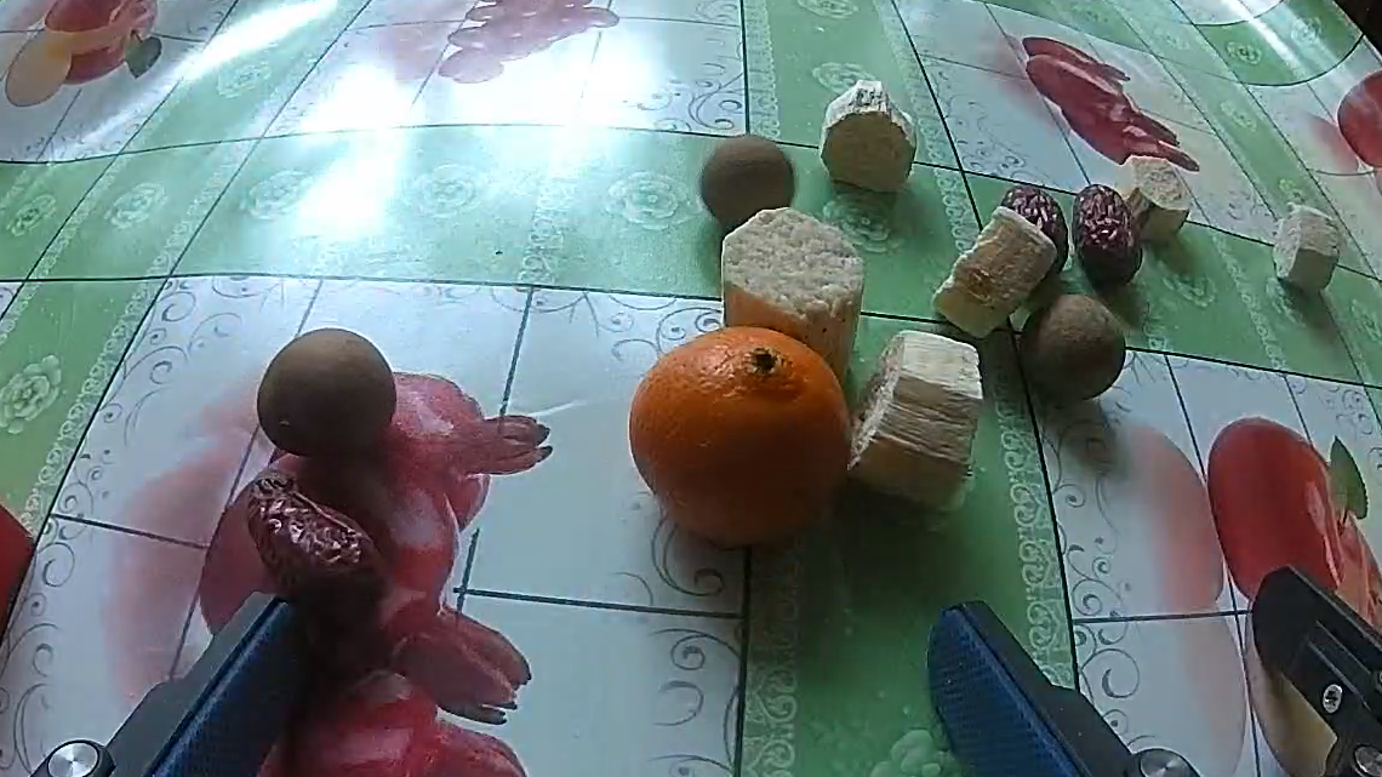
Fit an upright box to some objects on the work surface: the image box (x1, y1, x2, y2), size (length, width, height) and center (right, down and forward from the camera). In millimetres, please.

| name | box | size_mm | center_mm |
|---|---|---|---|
| orange fruit | [629, 327, 851, 547] | [33, 22, 33] | [7, 11, 116] |
| white chunky cube | [850, 331, 983, 504] | [24, 19, 27] | [36, 8, 125] |
| brown round ball | [257, 328, 396, 455] | [24, 17, 22] | [-63, 3, 122] |

